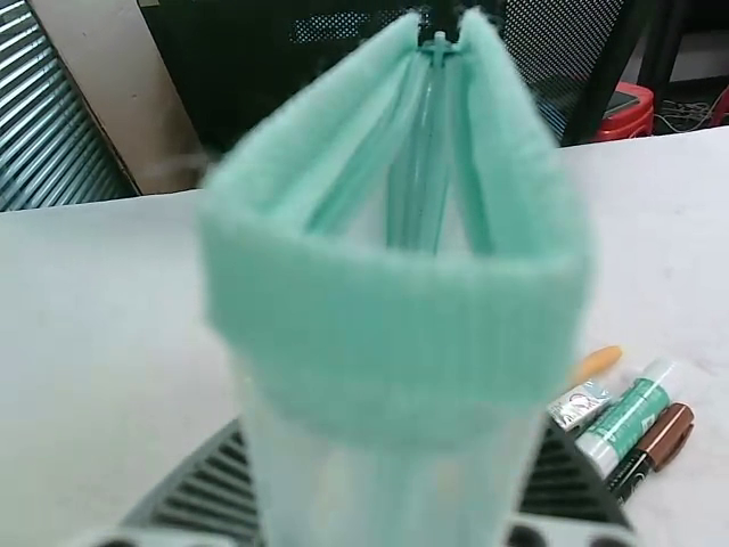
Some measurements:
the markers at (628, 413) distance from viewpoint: 23.6 cm
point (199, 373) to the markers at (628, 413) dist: 21.3 cm
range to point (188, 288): 32.5 cm
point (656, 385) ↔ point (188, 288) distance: 26.3 cm
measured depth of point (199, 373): 28.1 cm
